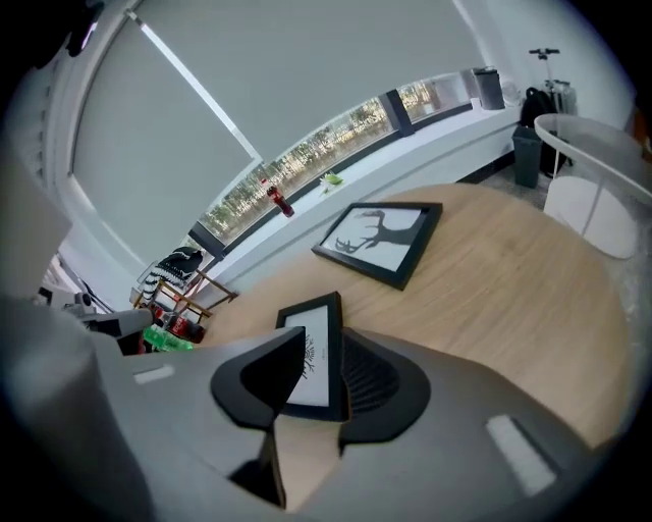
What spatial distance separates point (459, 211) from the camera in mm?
183

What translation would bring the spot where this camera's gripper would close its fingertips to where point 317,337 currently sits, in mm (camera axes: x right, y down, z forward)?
(-4, 53, 80)

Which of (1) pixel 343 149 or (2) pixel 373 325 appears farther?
(1) pixel 343 149

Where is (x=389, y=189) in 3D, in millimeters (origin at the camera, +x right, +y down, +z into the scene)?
(326, -342, 713)

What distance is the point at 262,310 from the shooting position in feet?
1.013

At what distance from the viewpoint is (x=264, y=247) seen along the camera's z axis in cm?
87.5

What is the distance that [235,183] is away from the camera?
3.147 ft

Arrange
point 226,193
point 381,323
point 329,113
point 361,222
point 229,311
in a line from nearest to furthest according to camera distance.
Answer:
point 381,323, point 361,222, point 229,311, point 329,113, point 226,193

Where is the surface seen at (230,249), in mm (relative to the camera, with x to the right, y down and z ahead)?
(-815, -61, 1203)

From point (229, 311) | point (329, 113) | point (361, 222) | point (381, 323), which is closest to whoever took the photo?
point (381, 323)

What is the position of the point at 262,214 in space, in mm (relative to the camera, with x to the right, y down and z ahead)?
(-479, -317, 1099)

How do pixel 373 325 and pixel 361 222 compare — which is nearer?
pixel 373 325

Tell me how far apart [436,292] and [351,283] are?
11.4cm

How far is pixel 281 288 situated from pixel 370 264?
19.9 centimetres

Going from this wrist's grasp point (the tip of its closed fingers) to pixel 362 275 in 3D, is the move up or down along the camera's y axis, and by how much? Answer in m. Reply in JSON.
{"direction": "up", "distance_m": 0.024}

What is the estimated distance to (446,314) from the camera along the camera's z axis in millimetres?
127

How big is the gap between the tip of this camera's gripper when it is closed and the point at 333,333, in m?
0.083

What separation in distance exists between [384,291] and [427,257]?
72 mm

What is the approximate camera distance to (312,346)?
0.183m

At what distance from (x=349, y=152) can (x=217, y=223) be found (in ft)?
3.881

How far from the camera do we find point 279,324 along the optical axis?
9.32 inches

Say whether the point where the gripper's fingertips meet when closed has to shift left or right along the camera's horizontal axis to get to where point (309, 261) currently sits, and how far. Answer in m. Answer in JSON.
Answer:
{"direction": "left", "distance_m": 0.028}

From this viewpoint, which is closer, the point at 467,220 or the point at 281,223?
the point at 467,220

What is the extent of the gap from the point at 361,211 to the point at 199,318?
1.781m

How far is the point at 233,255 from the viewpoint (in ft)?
3.498

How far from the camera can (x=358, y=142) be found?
868 mm

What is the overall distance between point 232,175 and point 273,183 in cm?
29.5
